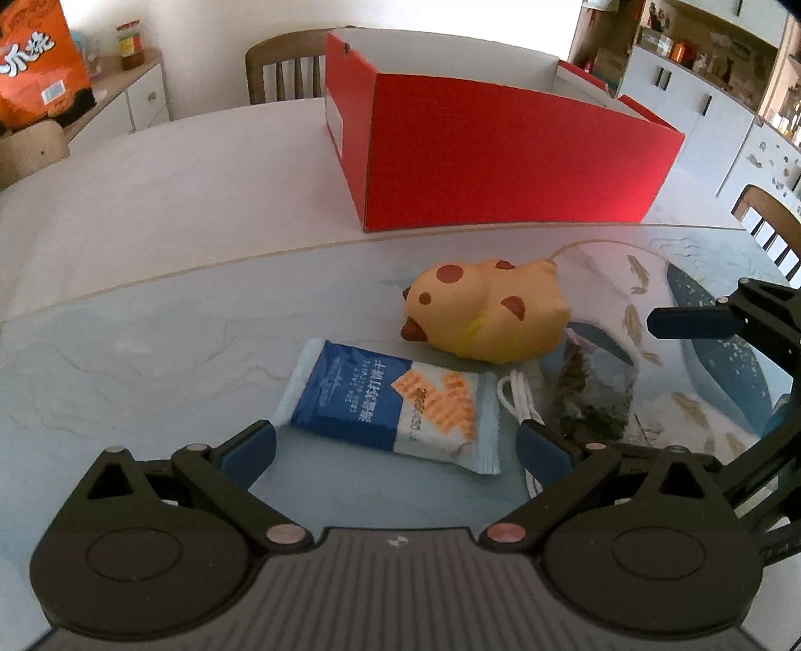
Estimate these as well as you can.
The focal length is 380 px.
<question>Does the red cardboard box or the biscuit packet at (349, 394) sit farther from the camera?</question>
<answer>red cardboard box</answer>
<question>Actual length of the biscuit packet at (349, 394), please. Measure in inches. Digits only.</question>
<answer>3.8</answer>
